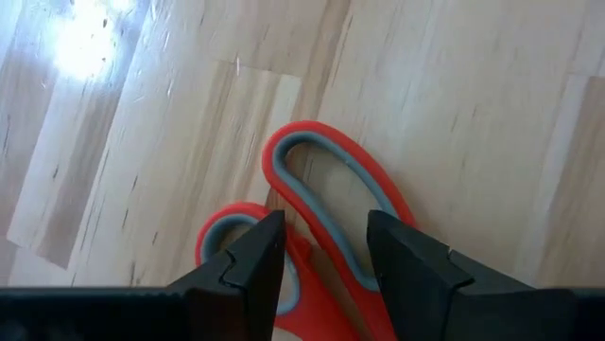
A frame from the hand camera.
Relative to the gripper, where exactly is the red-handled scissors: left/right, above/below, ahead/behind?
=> Left by 0.7 centimeters, then down by 2.8 centimeters, then back by 1.4 centimeters
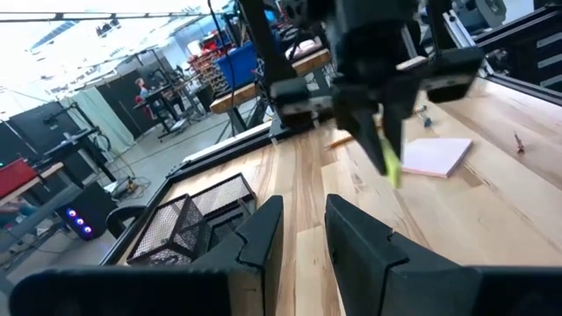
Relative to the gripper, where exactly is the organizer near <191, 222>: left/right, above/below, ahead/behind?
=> Left by 12.8 centimeters, then down by 14.4 centimeters, then forward by 21.9 centimeters
